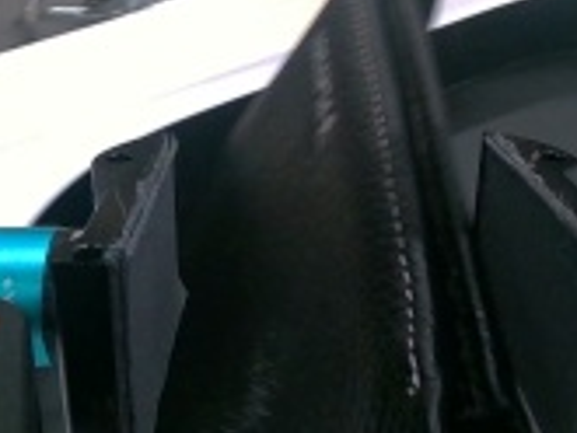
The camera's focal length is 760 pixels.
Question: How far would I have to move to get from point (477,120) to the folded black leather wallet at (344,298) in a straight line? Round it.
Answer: I get 17 cm.

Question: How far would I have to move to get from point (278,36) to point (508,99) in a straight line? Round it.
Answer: I get 10 cm.

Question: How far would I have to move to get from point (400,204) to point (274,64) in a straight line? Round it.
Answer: I get 20 cm.

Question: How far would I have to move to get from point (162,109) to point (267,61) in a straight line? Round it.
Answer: I get 5 cm.

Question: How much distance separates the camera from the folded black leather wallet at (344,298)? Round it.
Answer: I'd say 11 cm.

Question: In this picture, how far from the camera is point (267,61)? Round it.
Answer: About 30 cm from the camera.

